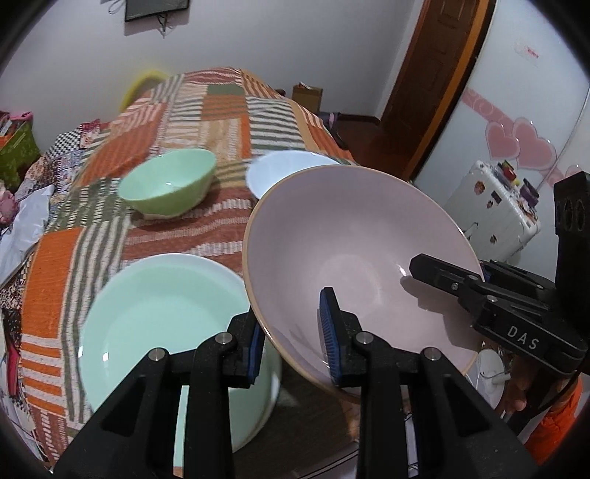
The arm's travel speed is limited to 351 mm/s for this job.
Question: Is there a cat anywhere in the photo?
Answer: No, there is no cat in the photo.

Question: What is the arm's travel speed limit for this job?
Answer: 351 mm/s

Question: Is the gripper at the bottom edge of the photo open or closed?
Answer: It is open, with a gap between its two fingers.

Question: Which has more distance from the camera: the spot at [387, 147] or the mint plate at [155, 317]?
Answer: the spot at [387, 147]

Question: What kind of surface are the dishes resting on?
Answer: A patterned, striped cloth

